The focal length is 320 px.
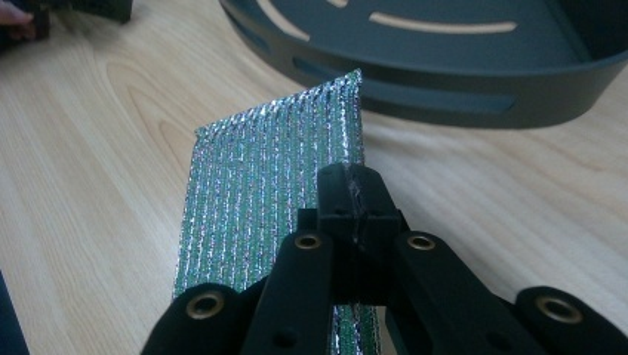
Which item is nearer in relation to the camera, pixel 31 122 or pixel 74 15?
pixel 31 122

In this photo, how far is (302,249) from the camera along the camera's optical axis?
7.1 cm

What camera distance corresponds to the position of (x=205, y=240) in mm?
155

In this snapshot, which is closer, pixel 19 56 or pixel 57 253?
pixel 57 253

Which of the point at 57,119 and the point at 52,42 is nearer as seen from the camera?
the point at 57,119

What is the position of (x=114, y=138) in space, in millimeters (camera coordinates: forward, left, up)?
(216, 134, 26)

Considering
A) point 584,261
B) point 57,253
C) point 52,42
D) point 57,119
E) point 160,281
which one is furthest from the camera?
point 52,42

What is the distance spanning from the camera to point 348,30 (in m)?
0.21

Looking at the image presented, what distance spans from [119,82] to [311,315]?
0.26 metres

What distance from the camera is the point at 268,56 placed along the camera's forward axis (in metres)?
0.20

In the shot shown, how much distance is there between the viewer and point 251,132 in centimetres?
16.8

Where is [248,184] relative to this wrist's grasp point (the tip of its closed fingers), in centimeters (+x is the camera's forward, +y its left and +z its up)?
(4.5, 4.1, 0.3)

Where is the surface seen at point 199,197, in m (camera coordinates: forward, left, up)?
(0.168, 0.060, -0.011)

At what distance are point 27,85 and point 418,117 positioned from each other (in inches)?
12.09

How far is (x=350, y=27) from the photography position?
21.4cm

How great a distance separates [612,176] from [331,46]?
0.16 m

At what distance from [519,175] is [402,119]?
0.06 metres

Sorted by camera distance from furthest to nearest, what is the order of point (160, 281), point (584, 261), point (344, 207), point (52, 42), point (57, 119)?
point (52, 42) > point (57, 119) > point (160, 281) > point (584, 261) > point (344, 207)

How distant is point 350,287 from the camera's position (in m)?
0.08

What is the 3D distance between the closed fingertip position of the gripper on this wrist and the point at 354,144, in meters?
0.03

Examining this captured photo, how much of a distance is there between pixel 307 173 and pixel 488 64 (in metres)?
0.12

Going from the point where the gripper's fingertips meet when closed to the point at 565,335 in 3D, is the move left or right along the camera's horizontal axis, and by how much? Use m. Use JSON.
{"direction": "right", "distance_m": 0.031}

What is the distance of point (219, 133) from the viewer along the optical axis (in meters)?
0.18

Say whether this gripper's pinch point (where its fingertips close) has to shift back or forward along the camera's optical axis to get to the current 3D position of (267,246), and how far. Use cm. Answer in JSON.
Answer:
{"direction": "forward", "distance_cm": 2.1}

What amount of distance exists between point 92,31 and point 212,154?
0.20 m

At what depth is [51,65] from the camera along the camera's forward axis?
0.875 feet

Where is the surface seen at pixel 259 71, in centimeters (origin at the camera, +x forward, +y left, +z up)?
(21.5, 3.6, 7.0)
